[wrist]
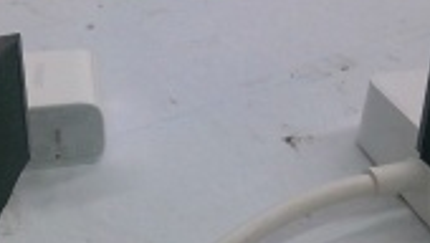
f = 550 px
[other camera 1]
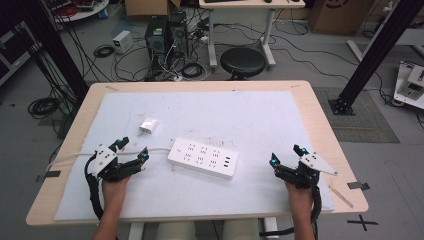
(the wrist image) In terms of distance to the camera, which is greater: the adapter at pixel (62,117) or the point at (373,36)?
point at (373,36)
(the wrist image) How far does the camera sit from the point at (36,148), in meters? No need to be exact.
0.20
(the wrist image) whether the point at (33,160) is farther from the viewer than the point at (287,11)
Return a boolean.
False
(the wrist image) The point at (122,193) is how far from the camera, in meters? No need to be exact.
0.20
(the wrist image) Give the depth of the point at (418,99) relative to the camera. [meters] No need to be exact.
0.21
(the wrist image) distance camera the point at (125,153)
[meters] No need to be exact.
0.22
